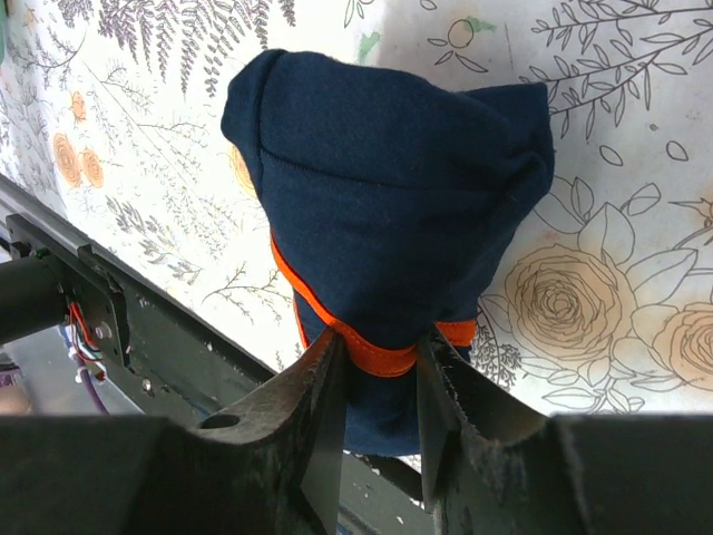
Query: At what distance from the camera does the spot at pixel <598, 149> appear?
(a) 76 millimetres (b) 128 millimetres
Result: (b)
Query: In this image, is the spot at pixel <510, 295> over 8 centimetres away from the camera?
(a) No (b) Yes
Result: (b)
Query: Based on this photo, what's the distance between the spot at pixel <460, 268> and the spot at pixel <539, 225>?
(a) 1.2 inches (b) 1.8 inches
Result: (b)
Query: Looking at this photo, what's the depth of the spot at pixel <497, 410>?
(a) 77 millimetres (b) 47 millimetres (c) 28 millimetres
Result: (a)
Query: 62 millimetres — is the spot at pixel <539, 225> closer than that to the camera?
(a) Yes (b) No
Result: (b)
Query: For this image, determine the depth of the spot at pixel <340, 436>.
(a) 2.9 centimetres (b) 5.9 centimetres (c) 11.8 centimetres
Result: (c)
